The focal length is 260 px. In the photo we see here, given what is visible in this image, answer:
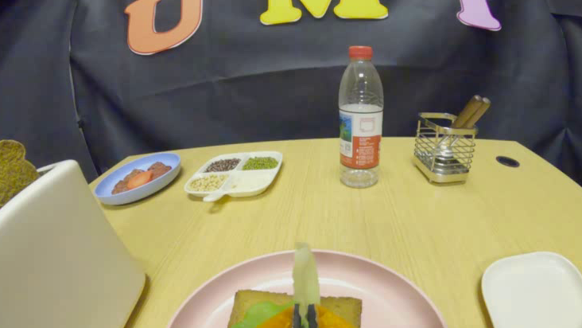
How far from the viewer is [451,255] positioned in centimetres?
22.1

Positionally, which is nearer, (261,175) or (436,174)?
(436,174)

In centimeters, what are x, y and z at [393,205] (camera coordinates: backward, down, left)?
(-33.3, 6.3, -14.3)

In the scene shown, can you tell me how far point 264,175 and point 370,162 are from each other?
177mm

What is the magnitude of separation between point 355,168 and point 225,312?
0.944 ft

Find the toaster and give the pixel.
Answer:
[49, 279]

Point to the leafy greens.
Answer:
[248,325]

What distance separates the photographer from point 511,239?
21.7cm

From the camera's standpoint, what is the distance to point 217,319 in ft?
0.557

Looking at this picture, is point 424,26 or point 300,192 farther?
point 424,26

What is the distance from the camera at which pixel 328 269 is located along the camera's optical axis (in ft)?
0.697

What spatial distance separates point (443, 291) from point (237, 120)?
70.8cm

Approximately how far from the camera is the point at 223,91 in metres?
0.719

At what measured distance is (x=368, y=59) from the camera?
31.7 cm

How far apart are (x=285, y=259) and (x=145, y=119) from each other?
2.532ft

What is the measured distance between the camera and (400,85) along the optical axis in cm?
65.8

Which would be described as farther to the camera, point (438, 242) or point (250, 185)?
point (250, 185)

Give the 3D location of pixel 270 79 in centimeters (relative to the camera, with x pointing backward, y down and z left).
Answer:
(-69.6, -28.0, 6.2)

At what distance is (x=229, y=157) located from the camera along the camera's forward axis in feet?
1.748
